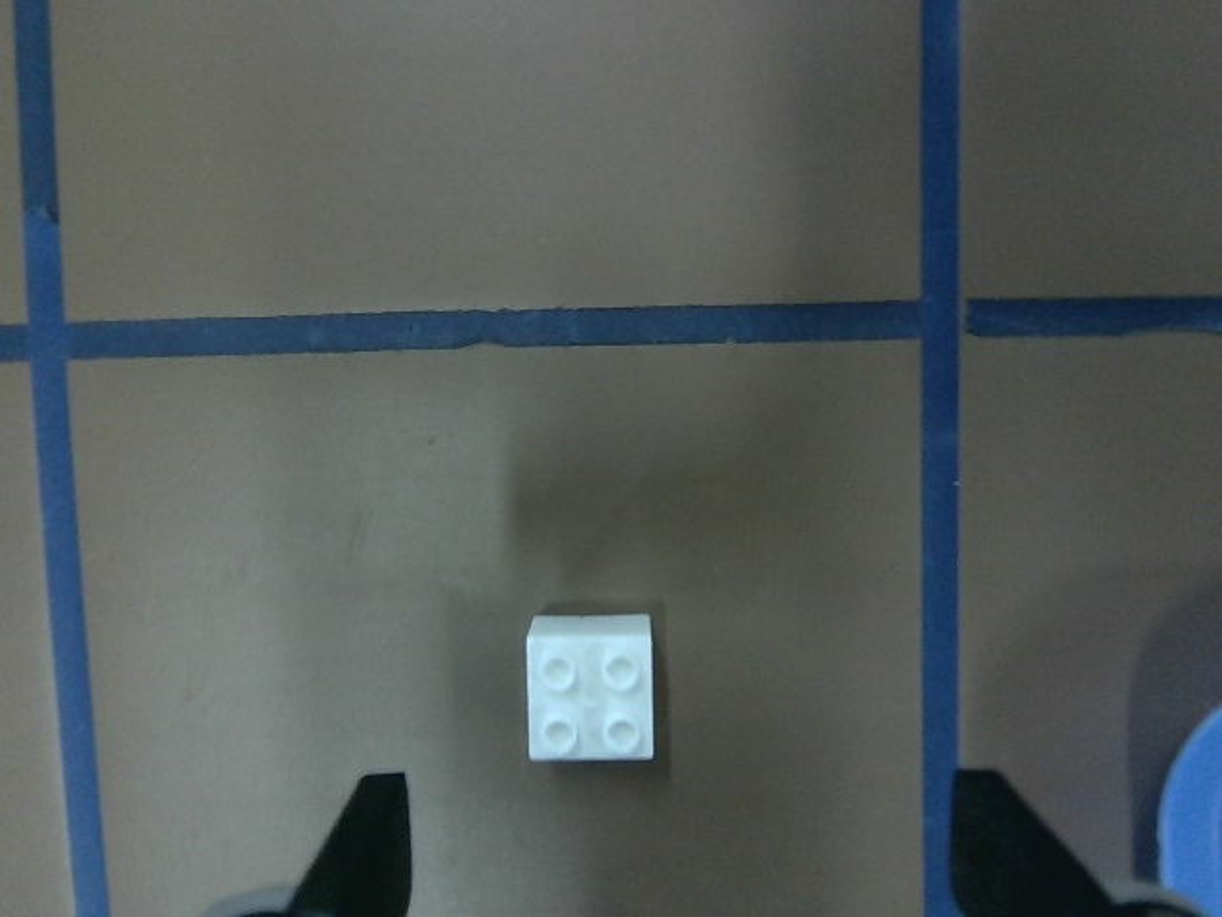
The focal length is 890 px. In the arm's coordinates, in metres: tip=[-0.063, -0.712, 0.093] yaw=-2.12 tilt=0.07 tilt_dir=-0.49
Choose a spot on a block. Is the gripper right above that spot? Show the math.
Block: pixel (587, 660)
Where the gripper would land: (665, 659)
Gap right in the image ≈ -0.020 m
Gap up in the image ≈ 0.005 m
Image right, in the arm's axes = (cos(yaw), sin(yaw)) = (cos(-2.12), sin(-2.12)) = (-0.522, -0.853)
Image up, in the arm's axes = (-sin(yaw), cos(yaw)) = (0.853, -0.522)
Move = gap right · image right + gap up · image up = -0.020 · (-0.522, -0.853) + 0.005 · (0.853, -0.522) = (0.015, 0.014) m
Target = tip + move = (-0.063, -0.712) + (0.015, 0.014) = (-0.048, -0.698) m
Length of the move = √(0.015² + 0.014²) = 0.021 m
Lined up (within 0.02 m)? 0.021 ≥ 0.02, so no
